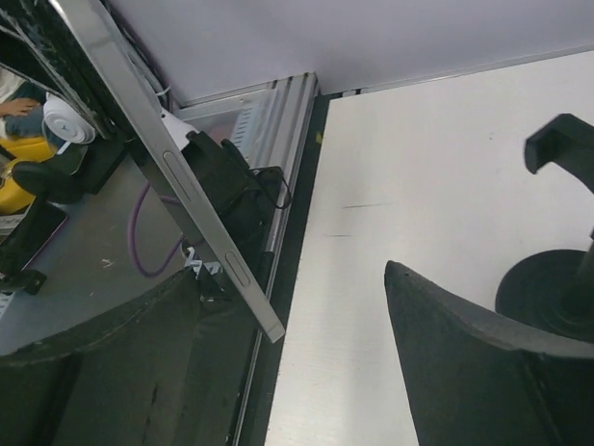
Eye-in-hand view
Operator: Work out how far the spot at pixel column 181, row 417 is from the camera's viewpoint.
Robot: 38.1 cm
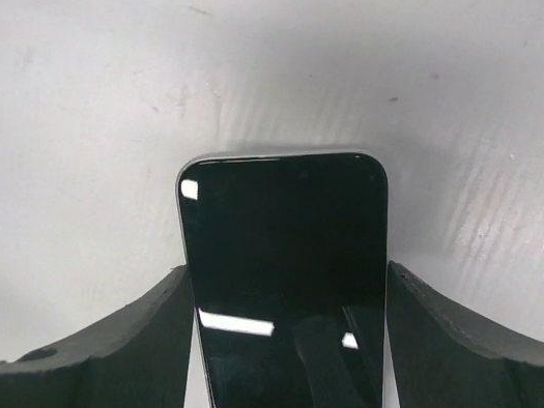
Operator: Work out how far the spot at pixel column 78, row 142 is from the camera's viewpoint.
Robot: 19.0 cm
